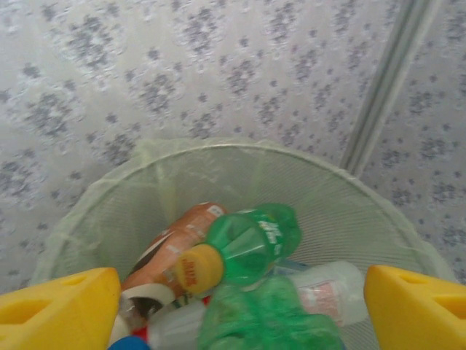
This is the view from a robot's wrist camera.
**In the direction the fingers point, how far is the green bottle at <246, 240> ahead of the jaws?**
~10.9 cm.

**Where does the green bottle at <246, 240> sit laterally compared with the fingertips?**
Right by 0.5 cm.

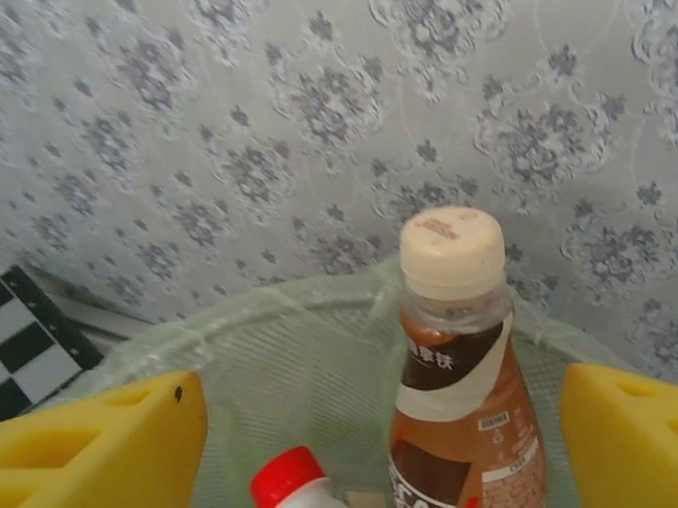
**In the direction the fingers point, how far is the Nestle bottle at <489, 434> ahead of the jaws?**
~5.0 cm.

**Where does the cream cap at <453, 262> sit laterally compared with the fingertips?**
Right by 2.2 cm.

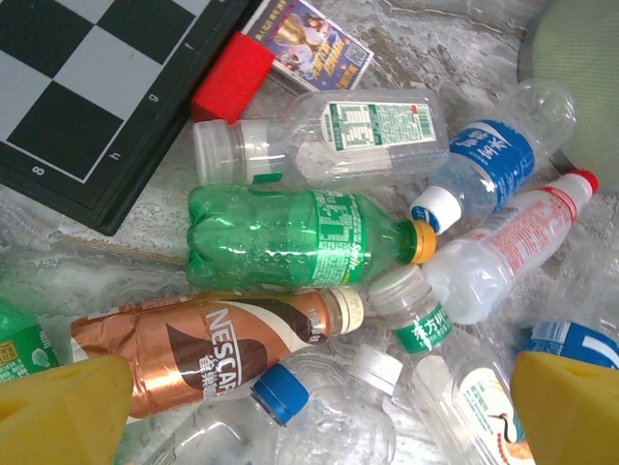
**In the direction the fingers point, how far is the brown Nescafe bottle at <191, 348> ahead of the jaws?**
~7.5 cm.

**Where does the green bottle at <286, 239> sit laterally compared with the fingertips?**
Left by 1.8 cm.

